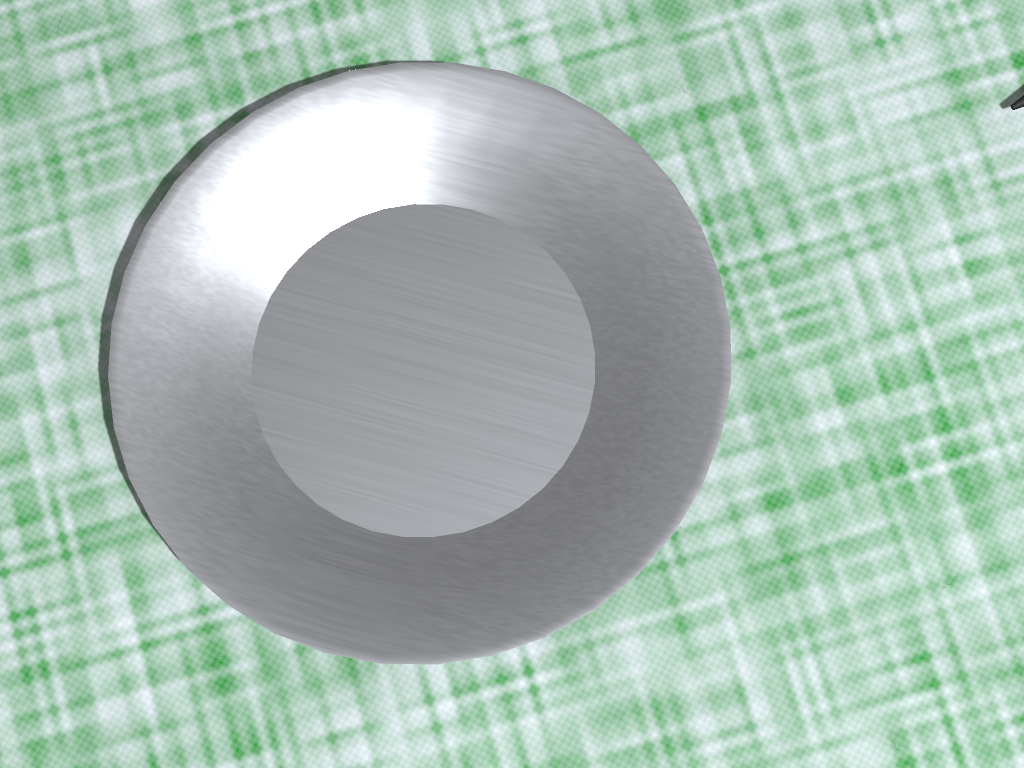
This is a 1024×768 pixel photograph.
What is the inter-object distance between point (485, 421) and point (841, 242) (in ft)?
0.391

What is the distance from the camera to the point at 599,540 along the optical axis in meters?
0.615

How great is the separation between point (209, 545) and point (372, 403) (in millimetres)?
64

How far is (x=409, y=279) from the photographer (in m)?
0.648

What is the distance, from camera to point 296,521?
62.7 centimetres

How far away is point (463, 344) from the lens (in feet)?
2.107

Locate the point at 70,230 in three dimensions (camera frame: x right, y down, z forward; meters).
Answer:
(-0.134, -0.046, 0.660)

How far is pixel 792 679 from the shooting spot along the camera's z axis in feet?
2.029

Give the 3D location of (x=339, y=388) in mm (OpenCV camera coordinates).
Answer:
(-51, 1, 640)

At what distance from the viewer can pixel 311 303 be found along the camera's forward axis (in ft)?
2.123

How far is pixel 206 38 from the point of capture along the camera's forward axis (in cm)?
67.4

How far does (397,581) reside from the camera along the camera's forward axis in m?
0.619

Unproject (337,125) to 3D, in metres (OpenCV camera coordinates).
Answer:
(-0.052, -0.077, 0.648)

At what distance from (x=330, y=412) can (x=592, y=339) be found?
80 millimetres

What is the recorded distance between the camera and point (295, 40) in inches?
26.48

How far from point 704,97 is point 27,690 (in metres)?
0.266

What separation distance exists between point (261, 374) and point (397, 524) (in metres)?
0.061

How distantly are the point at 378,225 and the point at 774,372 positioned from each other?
126mm
